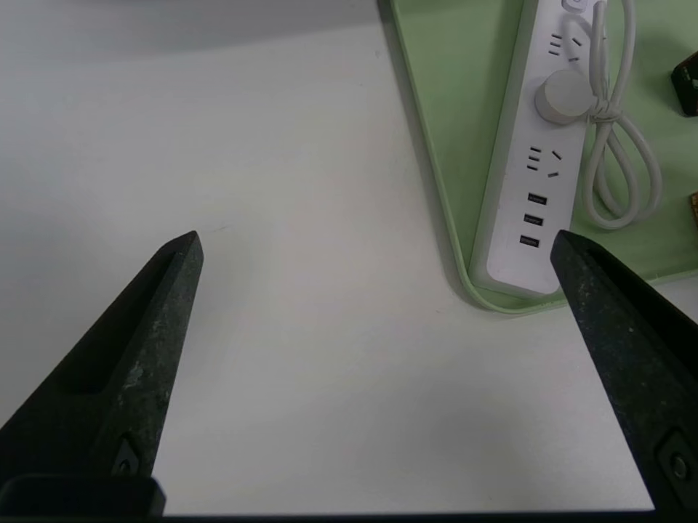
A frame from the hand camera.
the point at (522,200) depth from viewpoint: 30 centimeters
depth reading for the point at (581,365): 32 centimeters
the point at (221,199) depth estimate: 31 centimeters
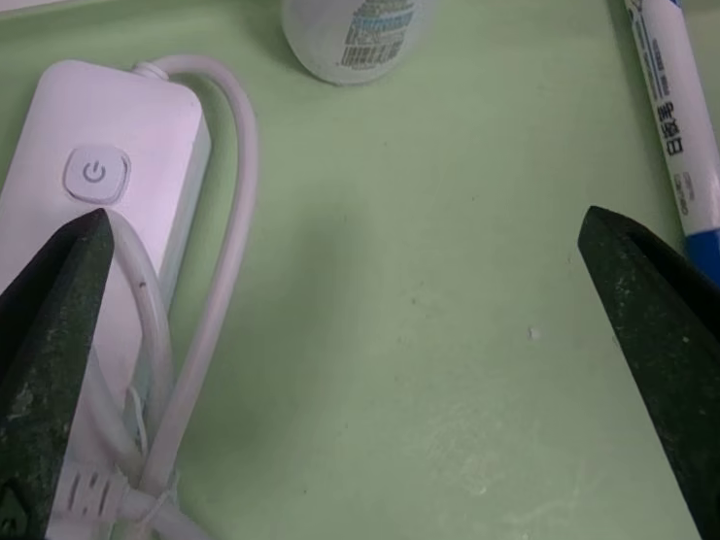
the green tray seen at (418,406) depth from viewpoint: 21 centimeters
depth reading for the point at (355,415): 20 centimeters
the white power strip seen at (107,123) depth estimate: 17 centimeters
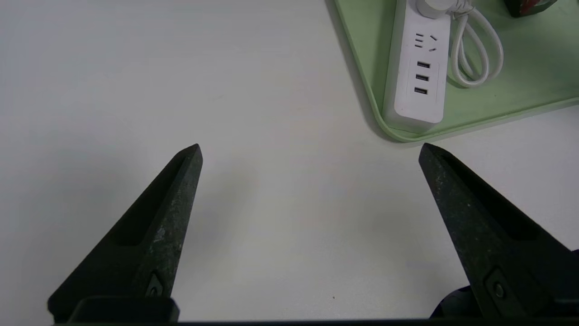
the point at (228,284) depth from viewpoint: 26 centimeters
depth reading for the point at (485,131): 31 centimeters
the point at (79,150) depth estimate: 28 centimeters
